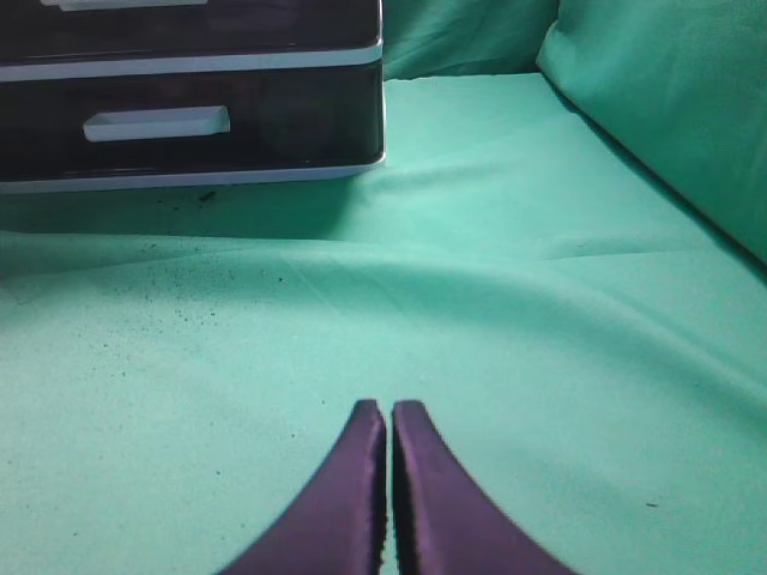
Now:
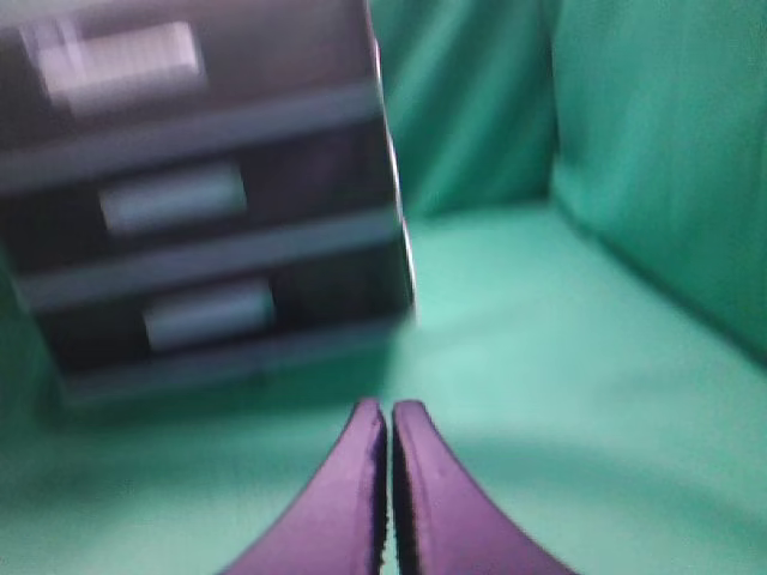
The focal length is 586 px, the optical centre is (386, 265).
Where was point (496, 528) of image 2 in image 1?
on the gripper
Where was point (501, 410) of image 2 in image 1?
[459, 248]
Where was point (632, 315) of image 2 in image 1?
[605, 171]
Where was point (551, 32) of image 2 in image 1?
out of view
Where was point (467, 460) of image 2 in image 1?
[419, 291]
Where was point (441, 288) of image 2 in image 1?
[412, 120]
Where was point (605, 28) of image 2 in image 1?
out of view
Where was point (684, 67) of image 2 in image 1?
out of view
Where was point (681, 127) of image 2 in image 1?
out of view
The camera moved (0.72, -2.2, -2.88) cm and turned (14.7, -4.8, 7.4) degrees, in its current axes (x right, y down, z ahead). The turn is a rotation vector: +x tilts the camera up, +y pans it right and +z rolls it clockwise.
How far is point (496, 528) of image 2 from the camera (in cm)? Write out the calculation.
In image 1: it moves with the camera, so can't triangulate
Estimated depth ≈ 7.3 cm
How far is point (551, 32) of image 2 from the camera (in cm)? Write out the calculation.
In image 1: out of view, so can't triangulate
Estimated depth ≈ 63.4 cm
